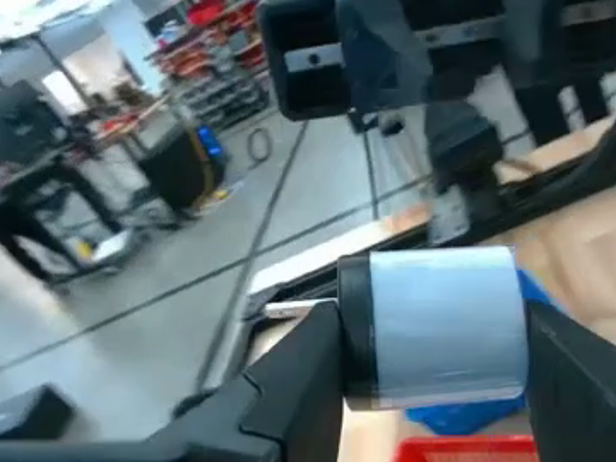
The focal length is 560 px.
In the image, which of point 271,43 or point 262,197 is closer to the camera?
point 271,43

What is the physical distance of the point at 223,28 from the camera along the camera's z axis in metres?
5.242

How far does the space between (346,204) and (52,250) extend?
8.041 ft

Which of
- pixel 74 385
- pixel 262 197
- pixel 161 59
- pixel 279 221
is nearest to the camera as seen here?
pixel 74 385

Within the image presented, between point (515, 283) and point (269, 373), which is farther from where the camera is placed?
point (515, 283)

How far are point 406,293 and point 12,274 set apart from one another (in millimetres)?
6148

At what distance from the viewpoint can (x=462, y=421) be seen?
0.443 m

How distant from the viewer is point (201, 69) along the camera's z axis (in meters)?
5.332

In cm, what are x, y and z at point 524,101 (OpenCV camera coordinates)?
(37.6, -22.5, 91.9)

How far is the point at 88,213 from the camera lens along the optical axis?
460.3 cm

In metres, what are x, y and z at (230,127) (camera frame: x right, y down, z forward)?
(-0.745, -1.023, 5.617)

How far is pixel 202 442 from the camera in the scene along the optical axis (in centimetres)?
5.7

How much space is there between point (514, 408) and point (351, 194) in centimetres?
282.9

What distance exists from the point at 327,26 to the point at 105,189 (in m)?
4.723

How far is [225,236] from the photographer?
3.808 meters

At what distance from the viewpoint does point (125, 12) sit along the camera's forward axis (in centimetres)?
508.7

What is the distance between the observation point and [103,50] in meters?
5.123
